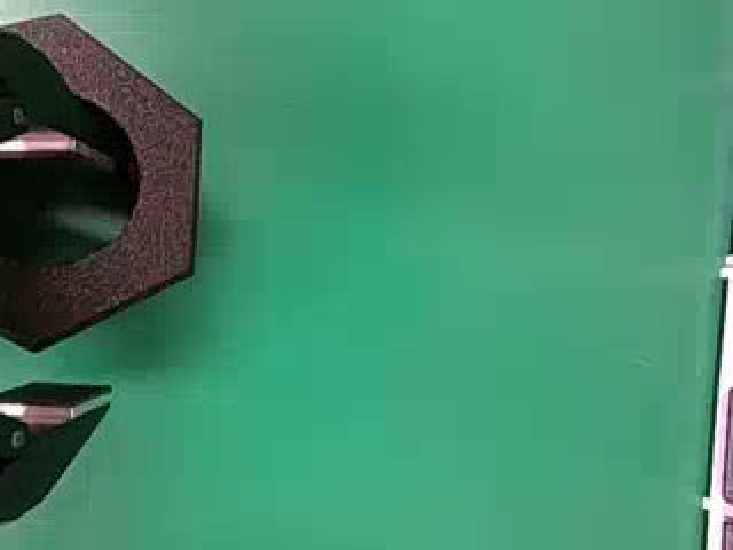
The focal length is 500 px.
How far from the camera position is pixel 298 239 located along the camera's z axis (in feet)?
0.933

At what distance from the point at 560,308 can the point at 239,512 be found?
8.84 inches

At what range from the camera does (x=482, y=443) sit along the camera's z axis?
0.968ft

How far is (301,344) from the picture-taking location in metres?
0.280

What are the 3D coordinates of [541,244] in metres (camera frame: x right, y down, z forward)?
(0.109, -0.019, 0.320)

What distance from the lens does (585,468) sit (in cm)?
31.1

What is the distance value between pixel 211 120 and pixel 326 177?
7.3 cm

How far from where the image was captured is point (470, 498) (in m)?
0.290

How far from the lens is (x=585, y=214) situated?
0.332m

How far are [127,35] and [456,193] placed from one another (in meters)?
0.214

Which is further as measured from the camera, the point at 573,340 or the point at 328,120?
the point at 573,340

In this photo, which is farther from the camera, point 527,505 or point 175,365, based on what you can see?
point 527,505

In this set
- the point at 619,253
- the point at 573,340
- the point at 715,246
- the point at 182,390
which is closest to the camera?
the point at 182,390

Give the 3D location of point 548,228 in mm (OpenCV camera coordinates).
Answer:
(114, -30, 322)

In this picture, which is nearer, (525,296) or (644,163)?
(525,296)

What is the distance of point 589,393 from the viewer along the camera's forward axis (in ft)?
1.042

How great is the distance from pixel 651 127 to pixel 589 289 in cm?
13.3

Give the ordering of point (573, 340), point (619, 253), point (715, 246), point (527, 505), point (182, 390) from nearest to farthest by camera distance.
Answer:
1. point (182, 390)
2. point (527, 505)
3. point (573, 340)
4. point (619, 253)
5. point (715, 246)

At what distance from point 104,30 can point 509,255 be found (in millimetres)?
271

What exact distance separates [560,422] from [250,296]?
20.0 cm

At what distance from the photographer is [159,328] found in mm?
259

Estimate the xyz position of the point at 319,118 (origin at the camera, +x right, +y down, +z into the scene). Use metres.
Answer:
(-0.029, -0.094, 0.295)

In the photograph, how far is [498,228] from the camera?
0.316 metres
